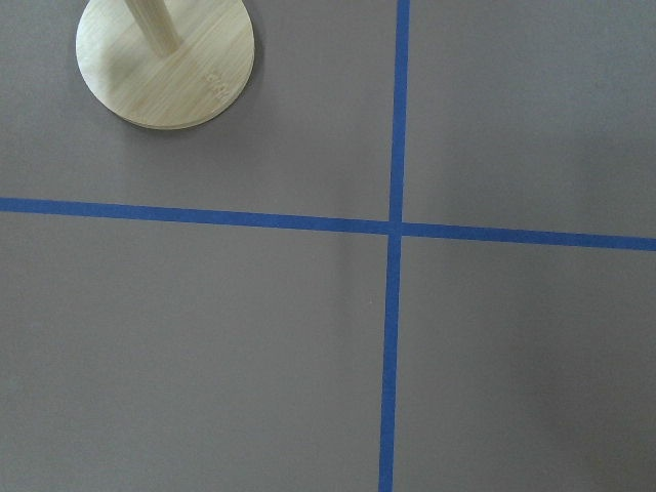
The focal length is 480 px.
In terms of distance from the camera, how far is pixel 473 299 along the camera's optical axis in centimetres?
35.5

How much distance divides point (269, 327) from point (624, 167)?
0.990 ft

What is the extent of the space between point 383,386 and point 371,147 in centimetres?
17.8

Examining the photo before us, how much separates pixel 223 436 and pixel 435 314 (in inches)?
6.86

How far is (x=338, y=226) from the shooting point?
1.159 ft

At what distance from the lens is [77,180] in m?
0.344

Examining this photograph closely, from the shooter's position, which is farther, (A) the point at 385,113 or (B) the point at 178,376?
(A) the point at 385,113

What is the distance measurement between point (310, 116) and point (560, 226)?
20.8 centimetres

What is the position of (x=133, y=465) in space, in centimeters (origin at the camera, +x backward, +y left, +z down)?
(-32.8, 13.4, 15.0)

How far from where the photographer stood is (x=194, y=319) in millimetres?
340

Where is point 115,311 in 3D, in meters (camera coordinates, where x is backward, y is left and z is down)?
(-0.337, 0.151, 0.044)

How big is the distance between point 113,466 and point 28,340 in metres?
0.106

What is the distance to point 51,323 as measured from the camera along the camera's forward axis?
0.333m

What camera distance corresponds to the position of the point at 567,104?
1.229 ft

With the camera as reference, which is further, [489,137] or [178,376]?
[489,137]

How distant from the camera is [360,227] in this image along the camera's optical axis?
1.163ft

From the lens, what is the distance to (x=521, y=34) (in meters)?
0.377

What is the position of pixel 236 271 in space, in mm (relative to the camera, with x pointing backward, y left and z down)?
(-345, 67, 16)

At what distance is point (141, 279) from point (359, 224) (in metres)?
0.162

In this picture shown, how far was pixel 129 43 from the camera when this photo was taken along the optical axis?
13.57 inches
